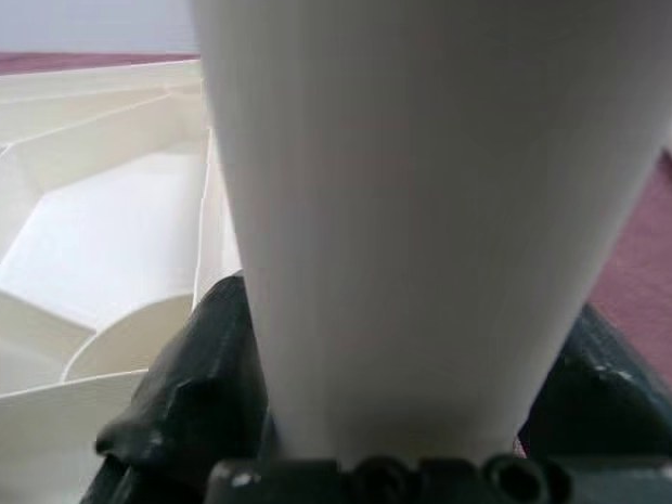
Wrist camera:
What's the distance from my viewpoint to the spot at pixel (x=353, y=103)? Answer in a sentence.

The spot at pixel (x=353, y=103) sits about 1.8 in away.

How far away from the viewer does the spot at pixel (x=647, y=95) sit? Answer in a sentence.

I'd estimate 1.8 in.

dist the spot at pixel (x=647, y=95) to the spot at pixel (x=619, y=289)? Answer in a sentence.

I'd say 7.6 in.

